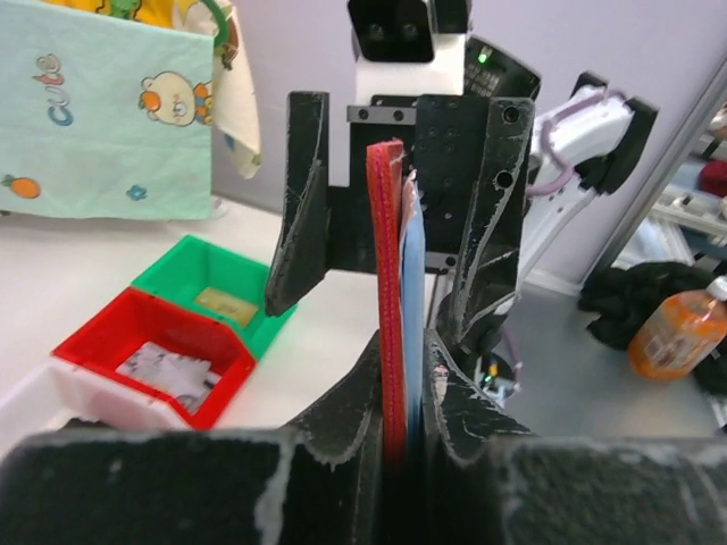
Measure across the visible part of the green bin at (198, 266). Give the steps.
Real size ≈ 18.3 cm
Edge pixels: (165, 255), (283, 325)
Apparent size = √((283 − 165)² + (325 − 255)²) = 137 px
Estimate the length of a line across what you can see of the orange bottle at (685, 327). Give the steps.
Real size ≈ 10.3 cm
Edge pixels: (661, 303), (710, 352)
Apparent size = √((710 − 661)² + (352 − 303)²) = 69 px
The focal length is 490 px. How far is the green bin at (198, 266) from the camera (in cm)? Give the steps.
Distance from the camera = focal length × real size ÷ apparent size = 490 × 18.3 ÷ 137 = 65.5 cm
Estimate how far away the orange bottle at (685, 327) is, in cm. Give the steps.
Distance from the camera = focal length × real size ÷ apparent size = 490 × 10.3 ÷ 69 = 73.1 cm
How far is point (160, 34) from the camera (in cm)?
57.3
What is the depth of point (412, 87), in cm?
26.6
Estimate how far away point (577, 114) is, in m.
0.484
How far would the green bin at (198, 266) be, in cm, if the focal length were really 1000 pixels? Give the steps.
Distance from the camera = focal length × real size ÷ apparent size = 1000 × 18.3 ÷ 137 = 133.6 cm
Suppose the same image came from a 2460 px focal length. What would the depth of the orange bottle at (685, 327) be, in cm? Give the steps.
Distance from the camera = focal length × real size ÷ apparent size = 2460 × 10.3 ÷ 69 = 367.2 cm
